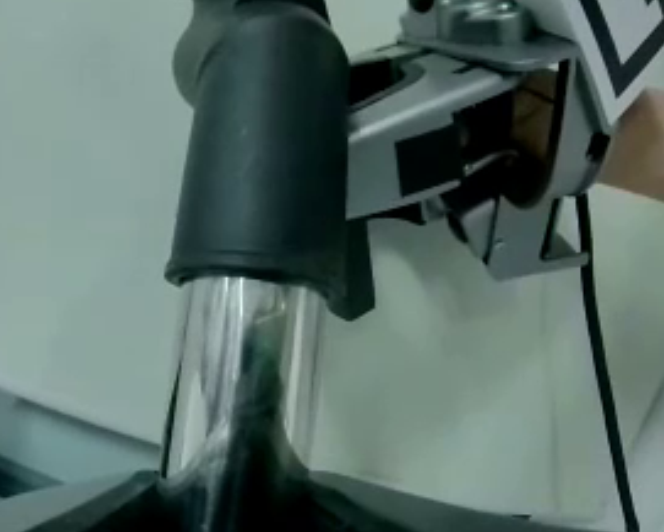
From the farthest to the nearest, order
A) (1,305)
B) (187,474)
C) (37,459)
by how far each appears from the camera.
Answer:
(37,459) > (1,305) > (187,474)

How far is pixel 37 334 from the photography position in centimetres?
18.1

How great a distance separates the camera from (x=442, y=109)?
0.365ft

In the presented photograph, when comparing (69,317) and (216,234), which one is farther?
(69,317)

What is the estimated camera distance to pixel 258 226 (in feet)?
0.280

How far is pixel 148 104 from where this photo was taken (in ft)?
0.618

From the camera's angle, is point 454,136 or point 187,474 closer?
point 187,474

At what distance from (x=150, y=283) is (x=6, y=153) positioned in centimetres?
13.3

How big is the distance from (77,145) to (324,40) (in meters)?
0.179

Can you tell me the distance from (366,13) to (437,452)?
276mm

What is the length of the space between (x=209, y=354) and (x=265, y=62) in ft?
0.217

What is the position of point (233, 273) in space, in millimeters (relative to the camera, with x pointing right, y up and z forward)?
(-22, -2, 82)

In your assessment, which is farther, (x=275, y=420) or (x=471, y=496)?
(x=471, y=496)

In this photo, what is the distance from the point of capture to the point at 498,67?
0.372 ft

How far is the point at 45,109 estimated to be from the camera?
17.5 centimetres

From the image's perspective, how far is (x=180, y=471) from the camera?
2.95 inches

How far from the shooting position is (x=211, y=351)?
0.079m

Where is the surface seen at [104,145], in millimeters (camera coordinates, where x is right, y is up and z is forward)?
(-129, 75, 185)

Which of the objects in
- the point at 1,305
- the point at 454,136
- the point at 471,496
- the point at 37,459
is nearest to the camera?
the point at 454,136

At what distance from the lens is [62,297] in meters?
0.183

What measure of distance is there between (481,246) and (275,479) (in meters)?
0.138

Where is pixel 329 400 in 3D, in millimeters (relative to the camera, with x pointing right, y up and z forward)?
(1, -81, 219)
